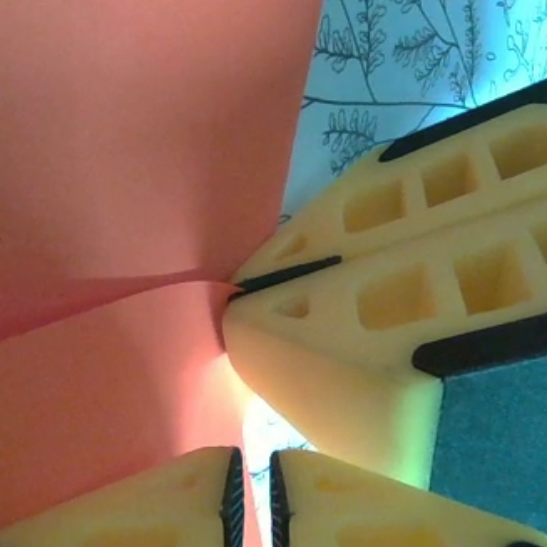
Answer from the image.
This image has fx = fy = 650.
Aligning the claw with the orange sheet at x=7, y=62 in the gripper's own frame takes 0.03 m to the left and 0.06 m up.
